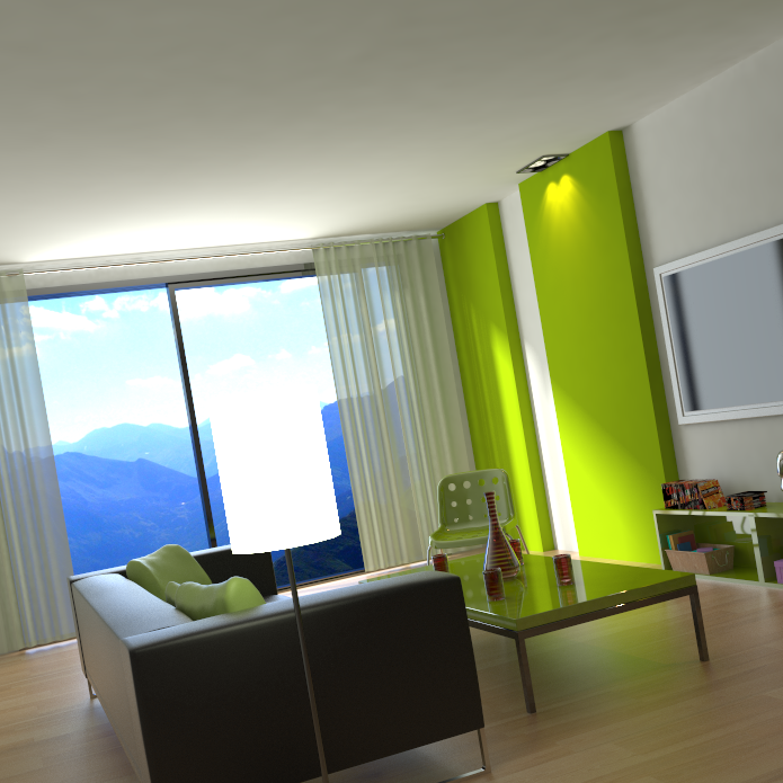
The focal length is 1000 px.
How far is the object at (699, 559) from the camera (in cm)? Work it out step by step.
Opposite edges: (668, 558), (733, 558)
True span ≈ 37.3 cm
Span in the image = 733 − 668 = 65 px
Distance = focal length × true span / span in the image = 1000 × 37.3 / 65 = 573.8 cm
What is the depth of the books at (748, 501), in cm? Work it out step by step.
Opposite edges: (725, 501), (766, 500)
True span ≈ 21.3 cm
Span in the image = √((766 − 725)² + (501 − 500)²) = 41 px
Distance = focal length × true span / span in the image = 1000 × 21.3 / 41 = 519.5 cm
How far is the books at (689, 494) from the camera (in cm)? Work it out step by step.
Opposite edges: (662, 496), (723, 494)
True span ≈ 34.1 cm
Span in the image = √((723 − 662)² + (496 − 494)²) = 61 px
Distance = focal length × true span / span in the image = 1000 × 34.1 / 61 = 559.0 cm
